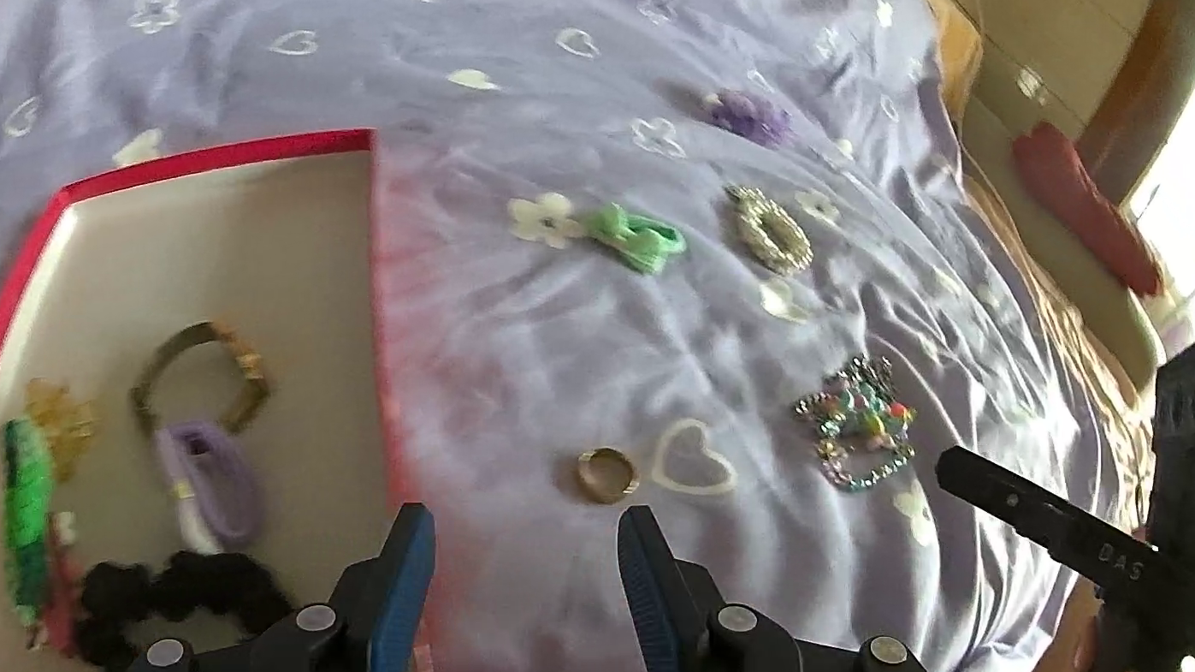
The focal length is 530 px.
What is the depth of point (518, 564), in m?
0.176
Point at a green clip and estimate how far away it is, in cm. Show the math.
Position in the image: (642, 240)
Opposite edges: (601, 209), (667, 258)
Size in the image = sqrt((667 - 601)**2 + (258 - 209)**2) = 82 px
Real size ~ 4.4 cm
Depth = focal length * real size / size in the image = 530 * 4.4 / 82 = 28.4 cm
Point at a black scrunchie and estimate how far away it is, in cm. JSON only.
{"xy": [120, 597], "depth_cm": 12.4}
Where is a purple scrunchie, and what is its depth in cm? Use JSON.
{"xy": [742, 113], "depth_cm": 38.9}
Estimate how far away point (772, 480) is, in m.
0.215
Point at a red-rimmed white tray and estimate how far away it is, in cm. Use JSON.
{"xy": [252, 237], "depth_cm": 24.0}
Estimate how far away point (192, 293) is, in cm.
21.8
